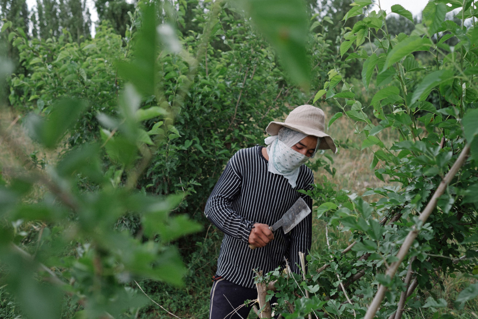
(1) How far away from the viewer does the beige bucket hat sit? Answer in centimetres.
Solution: 199
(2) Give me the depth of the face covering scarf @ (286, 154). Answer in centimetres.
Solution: 198
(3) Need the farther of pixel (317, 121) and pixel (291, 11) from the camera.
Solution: pixel (317, 121)
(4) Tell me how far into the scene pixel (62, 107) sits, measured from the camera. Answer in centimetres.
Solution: 72
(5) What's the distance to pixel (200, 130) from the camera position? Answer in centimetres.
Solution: 291
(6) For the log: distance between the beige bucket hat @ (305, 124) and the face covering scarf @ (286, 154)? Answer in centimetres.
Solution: 16
